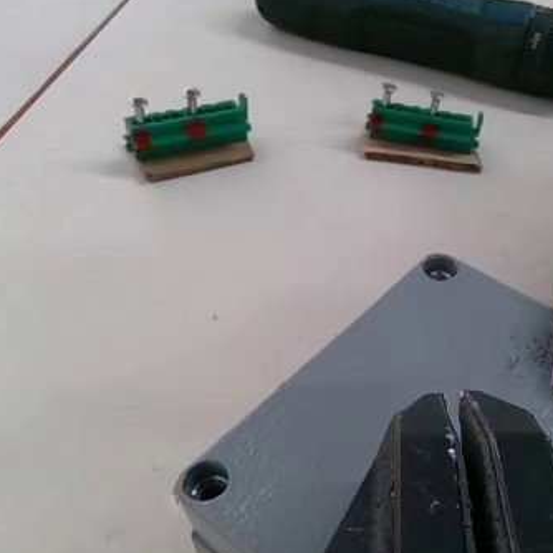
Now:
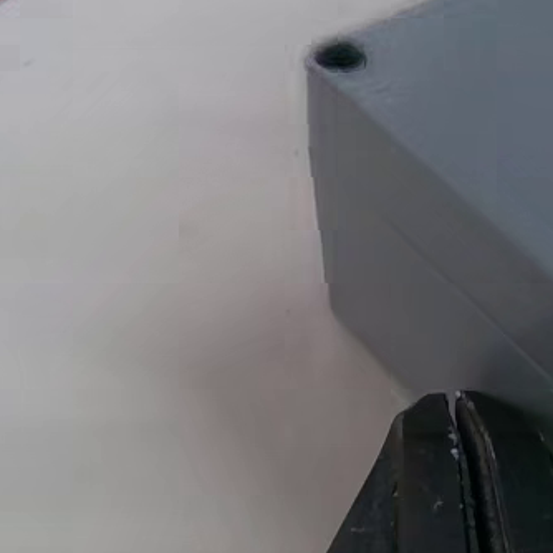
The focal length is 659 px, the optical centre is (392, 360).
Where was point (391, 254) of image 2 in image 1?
out of view
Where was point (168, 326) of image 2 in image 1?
out of view
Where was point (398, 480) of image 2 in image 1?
on the gripper
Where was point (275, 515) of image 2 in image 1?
out of view
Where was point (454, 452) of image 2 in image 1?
on the gripper
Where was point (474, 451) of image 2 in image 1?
on the gripper
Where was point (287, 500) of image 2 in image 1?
out of view
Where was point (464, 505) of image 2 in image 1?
on the gripper
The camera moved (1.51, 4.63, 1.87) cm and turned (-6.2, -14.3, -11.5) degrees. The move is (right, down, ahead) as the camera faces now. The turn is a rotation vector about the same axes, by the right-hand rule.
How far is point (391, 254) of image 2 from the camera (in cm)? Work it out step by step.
In image 1: out of view, so can't triangulate
Depth ≈ 9.6 cm
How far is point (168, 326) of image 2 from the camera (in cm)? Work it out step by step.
In image 1: out of view, so can't triangulate
Depth ≈ 12.8 cm
